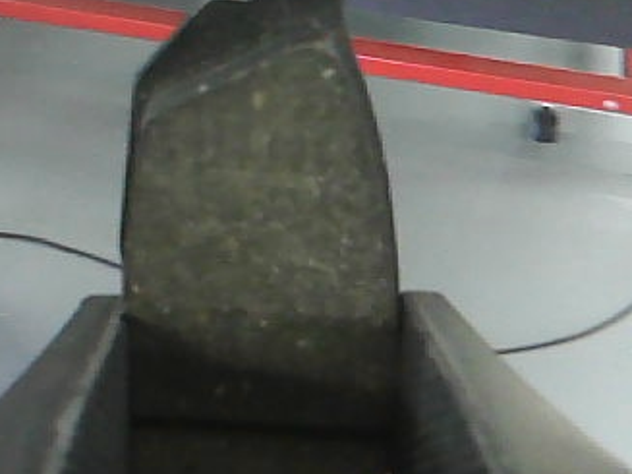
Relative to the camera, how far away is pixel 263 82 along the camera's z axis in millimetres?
116

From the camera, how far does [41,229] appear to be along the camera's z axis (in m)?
1.500

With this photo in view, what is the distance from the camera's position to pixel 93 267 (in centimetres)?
145.8

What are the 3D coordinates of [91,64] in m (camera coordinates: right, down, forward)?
(-0.415, -0.318, 1.728)

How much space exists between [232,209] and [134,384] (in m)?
0.025

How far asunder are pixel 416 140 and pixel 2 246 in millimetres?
707

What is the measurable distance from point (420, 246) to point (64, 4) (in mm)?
744

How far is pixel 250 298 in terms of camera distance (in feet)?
0.397

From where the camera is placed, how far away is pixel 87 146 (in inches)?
63.22

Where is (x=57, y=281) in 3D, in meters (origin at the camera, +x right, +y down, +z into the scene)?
(-0.390, 0.067, 1.439)

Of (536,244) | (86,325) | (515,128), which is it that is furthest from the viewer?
(515,128)

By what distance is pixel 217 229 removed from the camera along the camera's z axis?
119mm

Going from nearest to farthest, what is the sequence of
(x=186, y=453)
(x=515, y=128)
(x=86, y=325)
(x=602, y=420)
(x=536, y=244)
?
(x=86, y=325)
(x=186, y=453)
(x=602, y=420)
(x=536, y=244)
(x=515, y=128)

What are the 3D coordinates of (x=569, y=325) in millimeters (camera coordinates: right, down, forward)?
(366, 126, 1434)

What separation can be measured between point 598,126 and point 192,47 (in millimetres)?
1633

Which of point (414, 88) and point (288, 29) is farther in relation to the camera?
point (414, 88)

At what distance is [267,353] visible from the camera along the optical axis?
0.121 m

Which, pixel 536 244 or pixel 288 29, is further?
pixel 536 244

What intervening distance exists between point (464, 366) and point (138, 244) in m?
0.043

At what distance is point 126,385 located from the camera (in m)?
0.117

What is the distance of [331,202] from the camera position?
11.9cm

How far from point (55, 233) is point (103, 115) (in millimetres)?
262
